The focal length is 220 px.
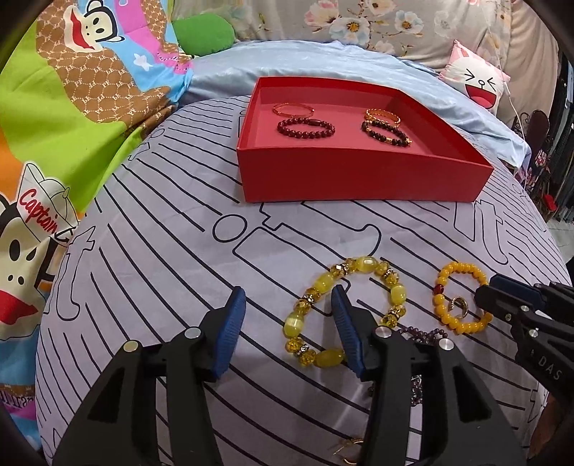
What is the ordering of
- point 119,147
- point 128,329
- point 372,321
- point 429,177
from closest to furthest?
point 372,321, point 128,329, point 429,177, point 119,147

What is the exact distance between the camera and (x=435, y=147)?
0.23m

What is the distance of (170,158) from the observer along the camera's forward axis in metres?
0.21

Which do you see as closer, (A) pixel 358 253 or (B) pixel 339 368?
(B) pixel 339 368

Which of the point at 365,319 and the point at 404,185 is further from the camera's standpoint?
the point at 404,185

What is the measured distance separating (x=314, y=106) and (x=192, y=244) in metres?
0.29

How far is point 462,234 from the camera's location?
0.15 m

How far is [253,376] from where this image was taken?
97mm

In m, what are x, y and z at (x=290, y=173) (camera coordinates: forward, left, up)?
(0.147, -0.002, 0.041)

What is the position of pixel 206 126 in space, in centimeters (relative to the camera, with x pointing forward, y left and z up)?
(26.5, 11.1, 14.6)

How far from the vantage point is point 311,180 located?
153mm

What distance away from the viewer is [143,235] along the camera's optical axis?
14.9 centimetres

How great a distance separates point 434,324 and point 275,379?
0.10 m

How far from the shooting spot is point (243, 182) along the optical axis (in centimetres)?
15.2

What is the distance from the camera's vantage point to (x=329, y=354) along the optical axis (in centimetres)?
10.2

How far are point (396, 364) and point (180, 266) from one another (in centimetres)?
13.4

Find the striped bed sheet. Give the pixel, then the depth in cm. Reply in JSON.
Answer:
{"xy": [179, 280], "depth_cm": 12.9}

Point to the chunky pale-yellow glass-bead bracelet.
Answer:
(324,283)

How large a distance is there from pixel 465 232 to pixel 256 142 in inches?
9.22
